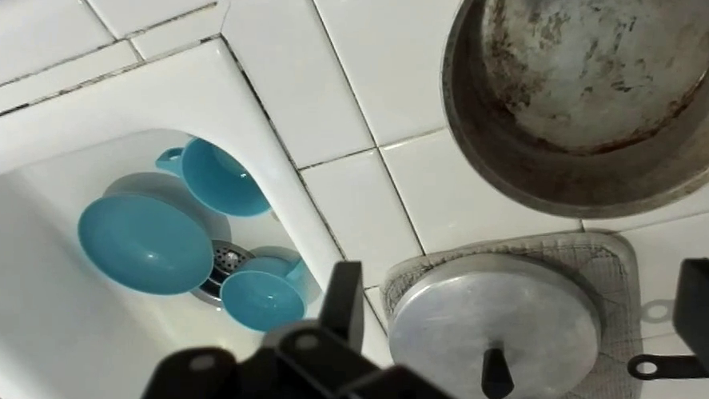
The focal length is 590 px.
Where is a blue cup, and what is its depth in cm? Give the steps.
Pixel: (216, 177)
Opposite edges: (177, 147), (258, 213)
Span in pixels = sqrt((258 - 177)^2 + (213 - 147)^2) = 104 px
True span: about 9.7 cm
Depth = focal length * true span / span in pixels = 590 * 9.7 / 104 = 55.0 cm
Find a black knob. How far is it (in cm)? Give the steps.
Pixel: (496, 381)
Opposite edges: (486, 351), (501, 398)
Span in pixels = sqrt((501 - 486)^2 + (398 - 351)^2) = 49 px
True span: about 3.3 cm
Depth = focal length * true span / span in pixels = 590 * 3.3 / 49 = 39.7 cm
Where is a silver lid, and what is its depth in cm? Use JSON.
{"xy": [493, 315], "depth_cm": 40.3}
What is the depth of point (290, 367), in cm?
10.9
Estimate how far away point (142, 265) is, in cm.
66.5
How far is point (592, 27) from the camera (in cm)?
31.4
